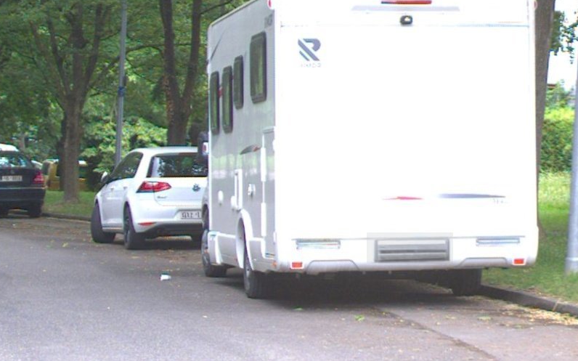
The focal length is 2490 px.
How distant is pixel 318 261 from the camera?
69.3 ft

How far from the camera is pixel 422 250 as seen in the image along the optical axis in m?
21.3

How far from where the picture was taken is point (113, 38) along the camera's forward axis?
2148 inches

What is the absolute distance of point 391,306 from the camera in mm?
22170

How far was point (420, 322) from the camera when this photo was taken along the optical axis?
20.2 metres

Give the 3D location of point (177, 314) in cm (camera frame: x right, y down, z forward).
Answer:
(-96, 114, 2147)

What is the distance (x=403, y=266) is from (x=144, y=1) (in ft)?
103

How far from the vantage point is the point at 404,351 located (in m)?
17.7

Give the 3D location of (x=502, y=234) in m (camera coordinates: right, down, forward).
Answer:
(1.83, 0.46, 21.39)

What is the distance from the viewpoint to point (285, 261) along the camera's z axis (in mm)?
22216

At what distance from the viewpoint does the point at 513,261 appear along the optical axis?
2140 centimetres

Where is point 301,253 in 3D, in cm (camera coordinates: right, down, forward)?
(11, 61, 2113)

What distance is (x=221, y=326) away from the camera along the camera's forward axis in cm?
1971
